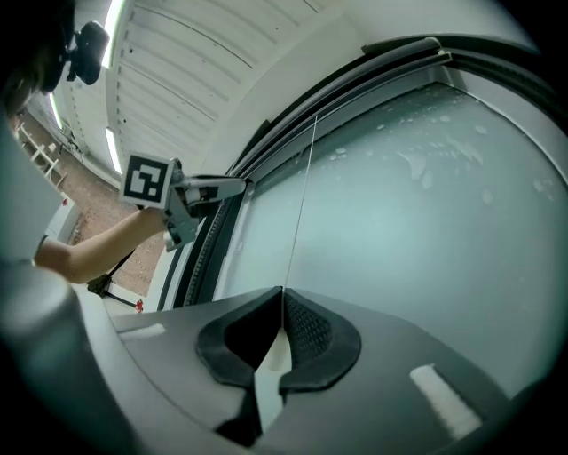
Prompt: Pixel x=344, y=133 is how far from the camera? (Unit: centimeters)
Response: Approximately 34.6 cm.

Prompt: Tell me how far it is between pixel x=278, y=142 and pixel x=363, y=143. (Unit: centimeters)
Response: Approximately 31.1 cm.

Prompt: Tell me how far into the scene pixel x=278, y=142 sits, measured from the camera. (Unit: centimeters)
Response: Approximately 47.3 cm.

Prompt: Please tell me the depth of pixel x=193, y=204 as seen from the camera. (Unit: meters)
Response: Approximately 0.201 m.

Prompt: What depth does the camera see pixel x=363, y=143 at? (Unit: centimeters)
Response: Approximately 28.4 cm.

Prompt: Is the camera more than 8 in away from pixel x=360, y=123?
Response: Yes.

